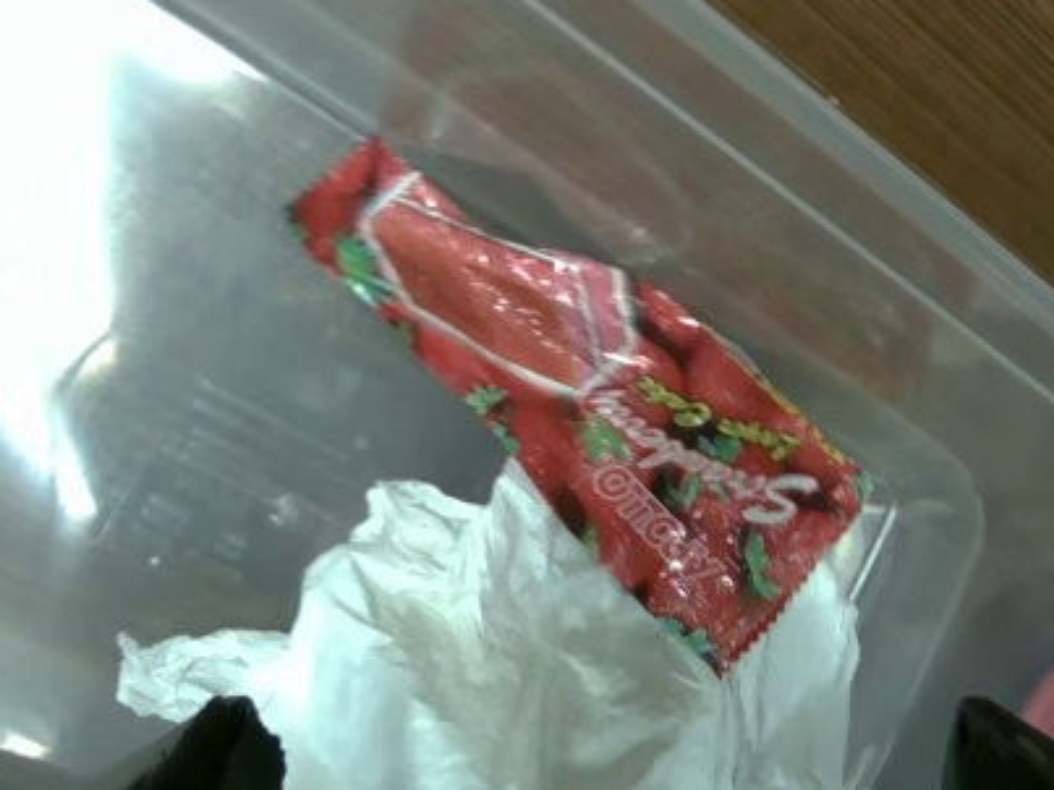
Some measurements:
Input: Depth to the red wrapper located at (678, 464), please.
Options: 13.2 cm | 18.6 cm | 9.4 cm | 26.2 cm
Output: 18.6 cm
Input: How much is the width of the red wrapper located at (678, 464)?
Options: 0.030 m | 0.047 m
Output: 0.047 m
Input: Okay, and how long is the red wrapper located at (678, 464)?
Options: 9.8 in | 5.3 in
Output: 5.3 in
